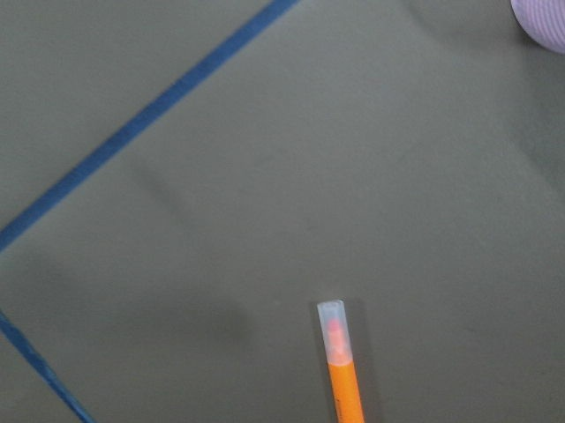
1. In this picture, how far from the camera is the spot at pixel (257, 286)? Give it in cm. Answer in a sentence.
The spot at pixel (257, 286) sits 25.2 cm from the camera.
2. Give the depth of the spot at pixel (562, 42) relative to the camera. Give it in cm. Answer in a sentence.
The camera is separated from the spot at pixel (562, 42) by 22.5 cm.
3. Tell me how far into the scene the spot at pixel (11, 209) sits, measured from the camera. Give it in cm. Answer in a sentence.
The image puts the spot at pixel (11, 209) at a depth of 24.7 cm.
